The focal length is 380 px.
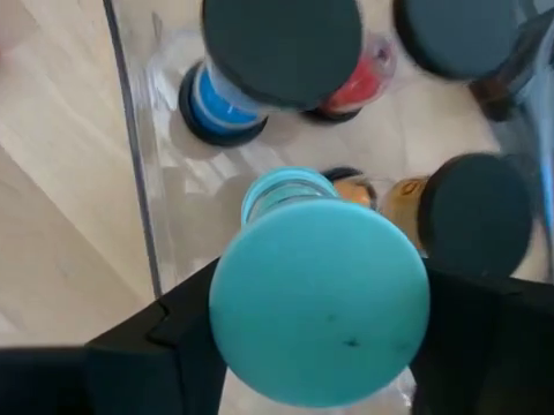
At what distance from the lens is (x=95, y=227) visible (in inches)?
7.05

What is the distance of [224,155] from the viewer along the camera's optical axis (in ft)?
0.648

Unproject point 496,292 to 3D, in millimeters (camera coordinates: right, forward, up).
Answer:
(38, 64, -15)

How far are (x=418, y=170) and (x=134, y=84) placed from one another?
173 millimetres

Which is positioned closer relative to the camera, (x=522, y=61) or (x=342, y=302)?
(x=342, y=302)

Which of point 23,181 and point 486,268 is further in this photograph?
point 23,181

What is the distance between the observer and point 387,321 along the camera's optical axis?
0.077m

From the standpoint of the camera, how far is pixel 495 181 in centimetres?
12.7

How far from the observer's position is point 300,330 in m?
0.076

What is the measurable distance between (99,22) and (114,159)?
0.065 meters

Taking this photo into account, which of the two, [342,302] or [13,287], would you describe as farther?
[13,287]

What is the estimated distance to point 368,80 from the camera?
0.571ft

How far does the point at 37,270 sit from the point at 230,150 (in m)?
0.108

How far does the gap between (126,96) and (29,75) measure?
42 millimetres

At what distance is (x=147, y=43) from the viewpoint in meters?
0.183

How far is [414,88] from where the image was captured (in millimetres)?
235

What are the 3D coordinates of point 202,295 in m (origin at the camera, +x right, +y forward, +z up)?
(-0.015, 0.077, -0.018)

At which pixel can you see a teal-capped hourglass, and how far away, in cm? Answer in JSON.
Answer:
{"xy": [320, 302], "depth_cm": 7.5}
